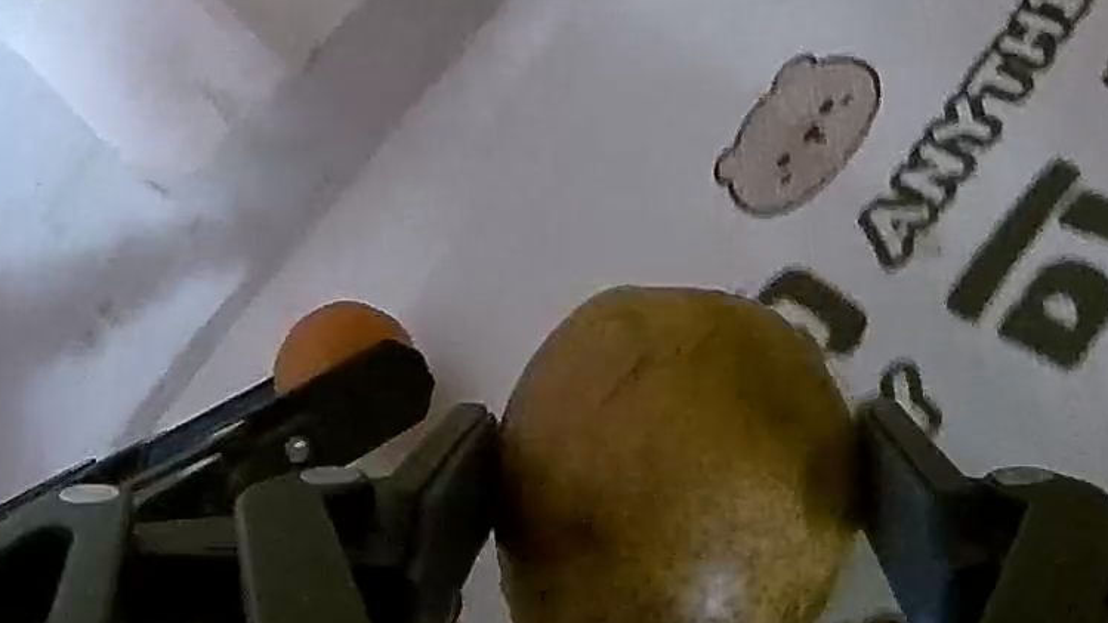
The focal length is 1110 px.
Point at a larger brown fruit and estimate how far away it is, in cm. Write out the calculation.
Pixel: (676, 437)
Edge pixels: (503, 506), (855, 506)
Apparent size = 855 - 503 = 352 px
Actual size ≈ 4.0 cm
Distance = focal length * actual size / apparent size = 1110 * 4.0 / 352 = 12.6 cm
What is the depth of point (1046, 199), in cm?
18.3
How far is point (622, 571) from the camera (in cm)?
11.5
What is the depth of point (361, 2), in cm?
30.9
